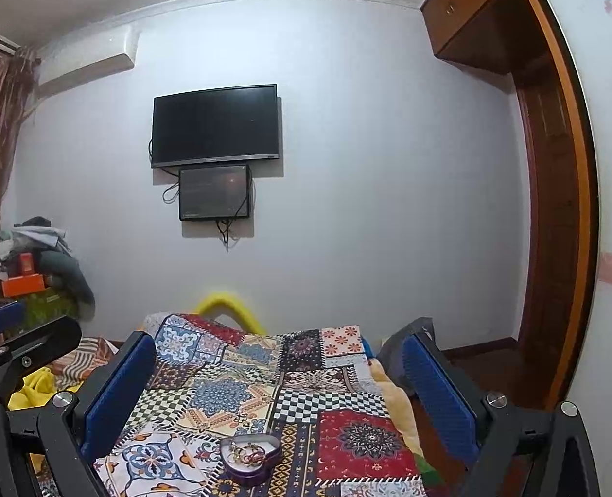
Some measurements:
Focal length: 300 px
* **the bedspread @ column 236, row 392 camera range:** 55.5 cm.
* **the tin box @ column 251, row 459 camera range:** 35.8 cm.
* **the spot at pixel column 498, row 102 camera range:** 161.9 cm.
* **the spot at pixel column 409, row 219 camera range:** 164.9 cm.
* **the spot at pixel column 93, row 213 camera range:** 151.4 cm.
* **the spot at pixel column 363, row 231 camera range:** 163.7 cm.
